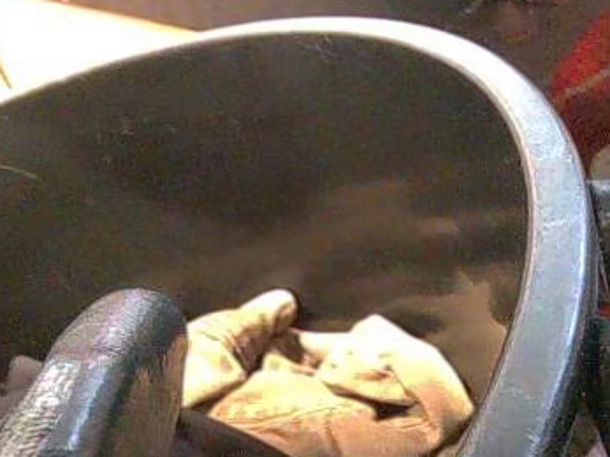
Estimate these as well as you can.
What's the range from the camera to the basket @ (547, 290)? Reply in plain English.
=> The distance from the camera to the basket @ (547, 290) is 10.5 centimetres.
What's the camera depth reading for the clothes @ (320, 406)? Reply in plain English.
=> The camera sees the clothes @ (320, 406) at a depth of 28.1 centimetres.
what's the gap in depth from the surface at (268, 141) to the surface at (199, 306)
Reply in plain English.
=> The surface at (199, 306) sits deeper in the scene than the surface at (268, 141), by 5.0 centimetres.
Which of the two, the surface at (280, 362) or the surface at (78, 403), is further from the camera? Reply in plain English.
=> In this photo, of the surface at (280, 362) and the surface at (78, 403), the more distant one is the surface at (280, 362).
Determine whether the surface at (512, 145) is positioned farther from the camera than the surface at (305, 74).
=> No
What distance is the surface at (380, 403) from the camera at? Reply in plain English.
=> The depth at the surface at (380, 403) is 28.3 centimetres.
